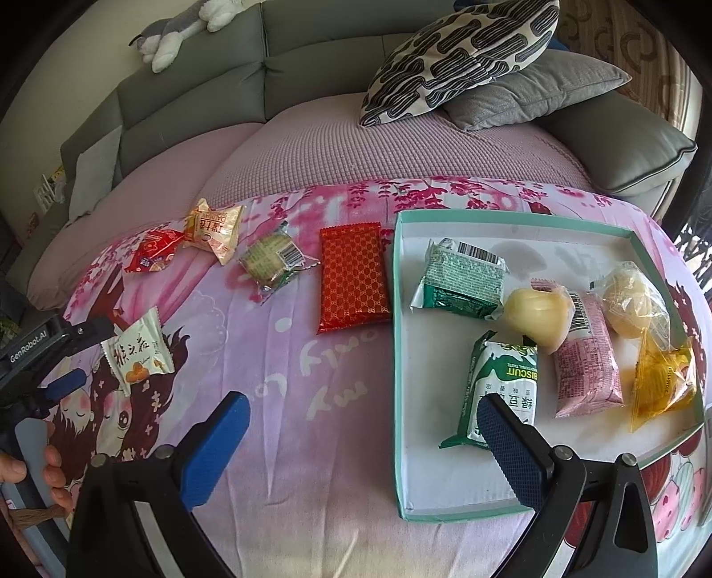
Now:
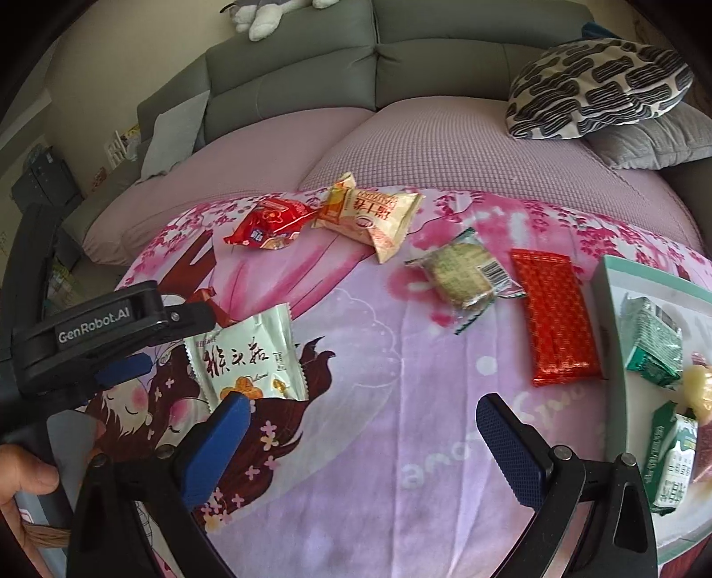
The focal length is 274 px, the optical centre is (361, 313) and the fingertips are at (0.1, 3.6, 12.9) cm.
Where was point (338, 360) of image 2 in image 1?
[191, 340]
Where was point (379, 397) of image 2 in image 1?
[212, 360]
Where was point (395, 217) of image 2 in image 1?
[227, 228]
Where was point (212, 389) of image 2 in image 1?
[122, 377]
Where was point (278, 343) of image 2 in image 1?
[154, 335]
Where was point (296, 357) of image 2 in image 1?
[166, 342]
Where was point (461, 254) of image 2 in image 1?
[267, 244]
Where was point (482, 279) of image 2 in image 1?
[279, 260]
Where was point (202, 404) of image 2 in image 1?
[121, 392]
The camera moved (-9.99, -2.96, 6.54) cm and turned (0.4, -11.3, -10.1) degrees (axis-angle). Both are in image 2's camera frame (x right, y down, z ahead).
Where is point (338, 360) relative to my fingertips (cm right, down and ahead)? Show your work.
Match in image 1: (191, 340)
Lens distortion: too large to triangulate
Depth by eye ≈ 18.3 cm
Right of the camera = (x - centre x) · depth / focal length = (338 - 361) · 18.3 / 274 = -1.5 cm
Down from the camera = (y - centre y) · depth / focal length = (360 - 313) · 18.3 / 274 = 3.1 cm
From the fingertips = (right, down, depth) - fingertips = (-1.5, 3.1, 18.3) - (0.1, 3.6, 12.9) = (-1.6, -0.5, 5.4) cm
Between the fingers? no
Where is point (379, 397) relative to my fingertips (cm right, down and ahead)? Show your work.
Match in image 1: (212, 360)
Lens distortion: too large to triangulate
Depth by eye ≈ 16.2 cm
Right of the camera = (x - centre x) · depth / focal length = (379 - 361) · 16.2 / 274 = 1.1 cm
Down from the camera = (y - centre y) · depth / focal length = (397 - 313) · 16.2 / 274 = 5.0 cm
From the fingertips = (right, down, depth) - fingertips = (1.1, 5.0, 16.2) - (0.1, 3.6, 12.9) = (1.0, 1.4, 3.3) cm
Between the fingers? no
